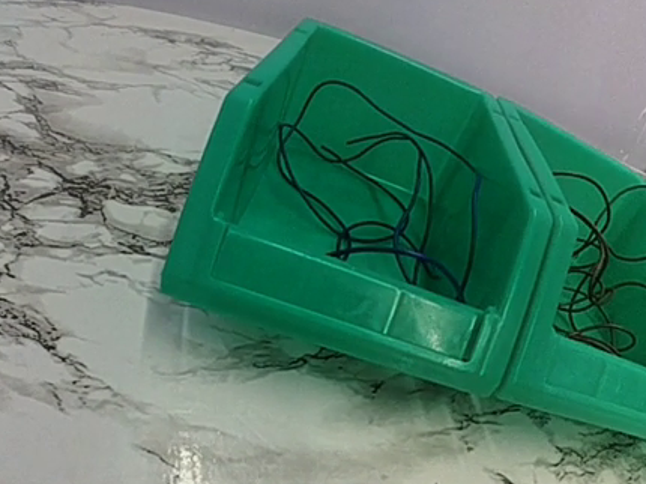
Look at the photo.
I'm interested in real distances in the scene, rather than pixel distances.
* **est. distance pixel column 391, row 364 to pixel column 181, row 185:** 14.2 centimeters
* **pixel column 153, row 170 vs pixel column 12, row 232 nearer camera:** Pixel column 12, row 232
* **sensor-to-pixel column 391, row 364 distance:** 16.4 centimeters
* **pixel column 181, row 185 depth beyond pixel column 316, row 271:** 8.4 centimeters
